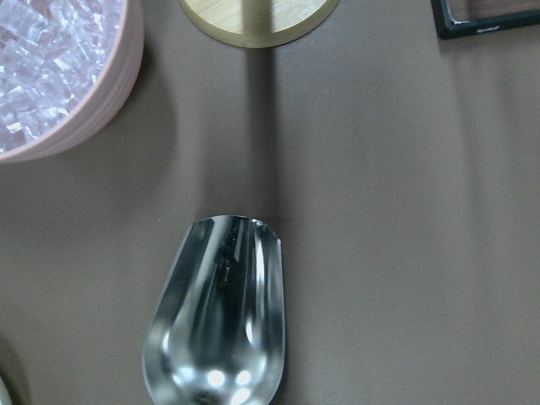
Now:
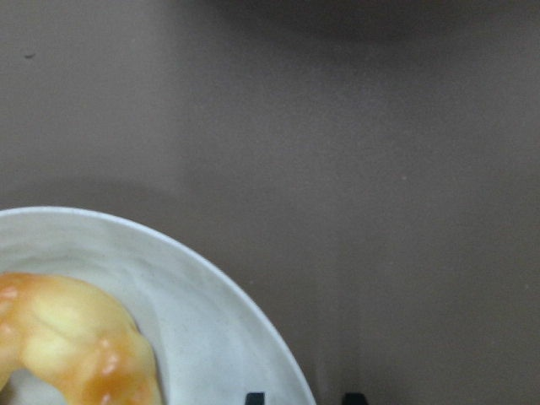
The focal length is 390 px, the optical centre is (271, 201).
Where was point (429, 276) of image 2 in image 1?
[76, 338]
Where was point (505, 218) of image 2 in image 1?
[108, 310]
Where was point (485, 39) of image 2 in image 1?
[98, 226]
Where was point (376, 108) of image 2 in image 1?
[52, 258]
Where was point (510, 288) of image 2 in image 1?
[111, 343]
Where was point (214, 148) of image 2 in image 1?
out of view
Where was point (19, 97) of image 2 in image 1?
out of view
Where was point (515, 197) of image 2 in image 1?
[111, 300]
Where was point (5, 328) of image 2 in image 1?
out of view
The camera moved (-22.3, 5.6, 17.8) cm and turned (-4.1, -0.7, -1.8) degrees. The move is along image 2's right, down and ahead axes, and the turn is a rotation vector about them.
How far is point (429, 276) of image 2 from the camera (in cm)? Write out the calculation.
Same point in image 1: (76, 338)
Lens distortion: small
Corrected for the turn = (76, 338) rotated by (4.1, 0.7, 1.8) degrees = (82, 301)
Shift in x = 82 − 429 = -347 px
Pixels from centre = 82 − 271 = -189 px
Depth = (focal length × move right − pixels from centre × move ahead) / shift = (390 × (-22.3) − (-189) × 17.8) / (-347) = (-8697 − (-3364.2)) / (-347) = -5332.8 / (-347) = 15.4 cm
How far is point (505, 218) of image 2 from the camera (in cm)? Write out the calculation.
Same point in image 1: (108, 310)
Lens distortion: small
Corrected for the turn = (108, 310) rotated by (4.1, 0.7, 1.8) degrees = (113, 275)
Shift in x = 113 − 505 = -392 px
Pixels from centre = 113 − 271 = -158 px
Depth = (focal length × move right − pixels from centre × move ahead) / shift = (390 × (-22.3) − (-158) × 17.8) / (-392) = (-8697 − (-2812.4)) / (-392) = -5884.6 / (-392) = 15.0 cm
